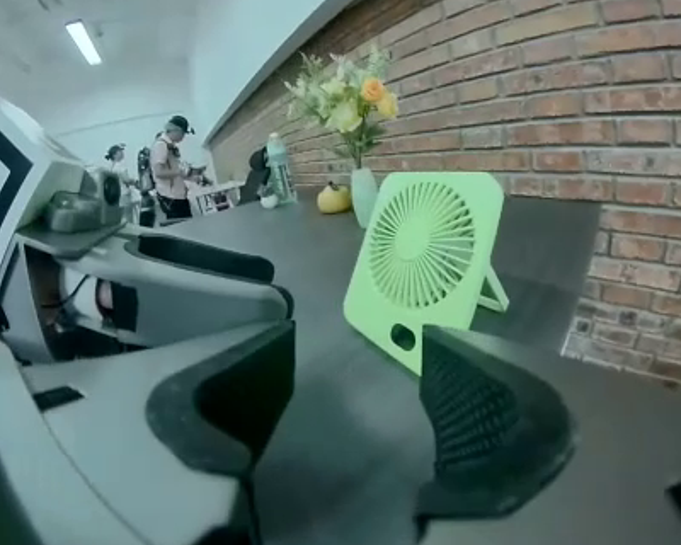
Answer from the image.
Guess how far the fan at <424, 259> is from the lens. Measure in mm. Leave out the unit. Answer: 204
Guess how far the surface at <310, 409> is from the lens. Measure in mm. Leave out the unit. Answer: 202
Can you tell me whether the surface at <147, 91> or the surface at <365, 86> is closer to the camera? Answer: surface at <365, 86>
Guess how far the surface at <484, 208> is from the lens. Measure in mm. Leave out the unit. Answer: 165
